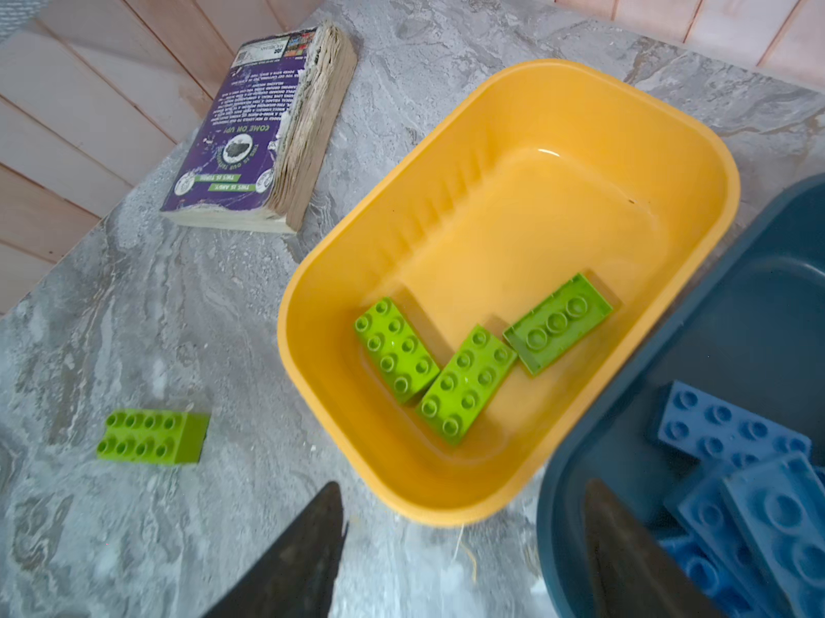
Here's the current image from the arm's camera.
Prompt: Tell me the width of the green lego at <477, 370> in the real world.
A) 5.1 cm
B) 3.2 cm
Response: B

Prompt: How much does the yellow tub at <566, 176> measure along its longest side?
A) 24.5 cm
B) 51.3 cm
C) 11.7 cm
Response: A

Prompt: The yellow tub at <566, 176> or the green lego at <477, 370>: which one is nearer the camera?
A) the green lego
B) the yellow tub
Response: A

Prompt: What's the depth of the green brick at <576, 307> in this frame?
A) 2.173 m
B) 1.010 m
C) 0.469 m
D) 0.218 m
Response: D

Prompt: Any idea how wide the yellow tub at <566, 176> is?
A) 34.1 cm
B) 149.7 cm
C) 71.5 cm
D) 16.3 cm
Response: D

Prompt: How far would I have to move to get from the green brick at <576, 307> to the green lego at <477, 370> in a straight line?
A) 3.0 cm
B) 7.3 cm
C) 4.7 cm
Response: B

